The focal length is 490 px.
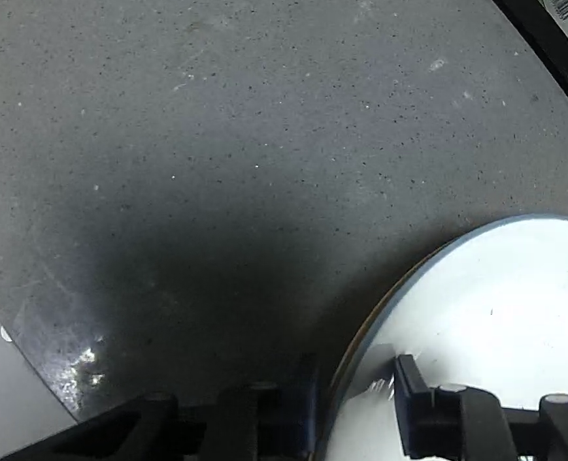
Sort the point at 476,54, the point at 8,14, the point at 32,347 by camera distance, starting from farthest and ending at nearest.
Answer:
the point at 476,54
the point at 8,14
the point at 32,347

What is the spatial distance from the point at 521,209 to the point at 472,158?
0.121ft

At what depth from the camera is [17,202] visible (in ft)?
0.560

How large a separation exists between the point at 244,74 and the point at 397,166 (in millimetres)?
78

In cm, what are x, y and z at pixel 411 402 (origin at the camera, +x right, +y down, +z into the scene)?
(2.8, 3.9, 10.3)

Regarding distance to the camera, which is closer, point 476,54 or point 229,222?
point 229,222

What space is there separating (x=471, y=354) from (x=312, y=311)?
0.064 meters

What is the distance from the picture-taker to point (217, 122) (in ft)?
0.641

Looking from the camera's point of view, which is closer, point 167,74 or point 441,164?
point 167,74

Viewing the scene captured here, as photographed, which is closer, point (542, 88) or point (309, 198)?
point (309, 198)

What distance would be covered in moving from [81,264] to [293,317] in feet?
0.274

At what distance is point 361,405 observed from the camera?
0.147 metres

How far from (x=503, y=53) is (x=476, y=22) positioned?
2.3cm

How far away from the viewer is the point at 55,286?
168 mm

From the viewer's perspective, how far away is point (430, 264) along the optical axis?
156 millimetres

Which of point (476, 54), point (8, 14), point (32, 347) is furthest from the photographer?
point (476, 54)

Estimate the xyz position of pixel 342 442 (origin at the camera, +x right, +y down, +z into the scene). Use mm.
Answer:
(16, 66, 141)

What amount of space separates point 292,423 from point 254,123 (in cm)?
13.2

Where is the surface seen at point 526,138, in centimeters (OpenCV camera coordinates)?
(12.6, -5.0, 23.4)

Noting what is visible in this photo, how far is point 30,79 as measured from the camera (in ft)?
0.593

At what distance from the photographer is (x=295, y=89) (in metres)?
0.206

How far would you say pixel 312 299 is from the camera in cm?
19.0

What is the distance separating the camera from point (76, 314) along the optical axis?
168 millimetres
